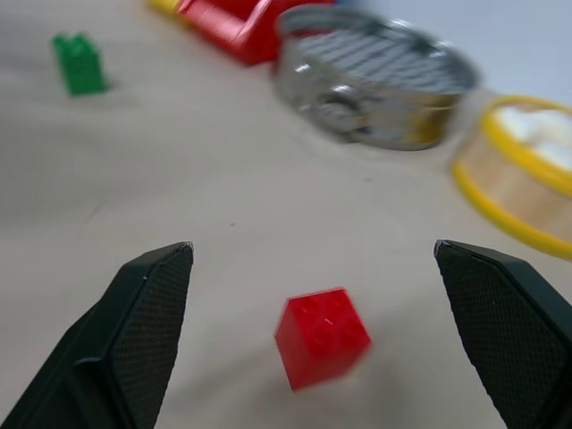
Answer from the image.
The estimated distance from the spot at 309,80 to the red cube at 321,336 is 26.6cm.
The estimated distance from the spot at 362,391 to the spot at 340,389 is 1.0cm.
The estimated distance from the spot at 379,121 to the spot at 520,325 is 29.9cm.
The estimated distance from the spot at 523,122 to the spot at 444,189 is 10.4cm.
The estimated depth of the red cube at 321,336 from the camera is 14.1cm.
